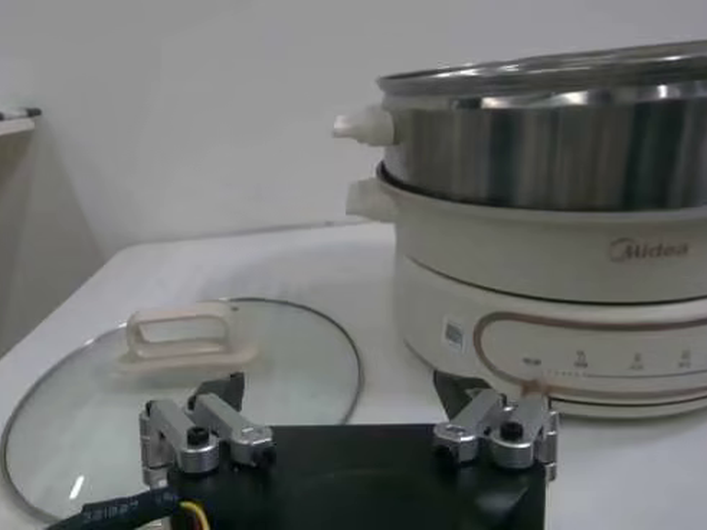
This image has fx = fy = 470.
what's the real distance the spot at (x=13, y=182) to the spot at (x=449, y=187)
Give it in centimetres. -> 71.3 cm
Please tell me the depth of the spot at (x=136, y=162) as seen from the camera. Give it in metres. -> 0.697 m
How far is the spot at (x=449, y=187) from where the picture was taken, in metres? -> 0.307 m
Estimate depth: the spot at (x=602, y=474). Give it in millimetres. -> 287 mm
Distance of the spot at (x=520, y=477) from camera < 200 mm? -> Yes
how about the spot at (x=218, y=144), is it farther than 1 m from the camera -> No
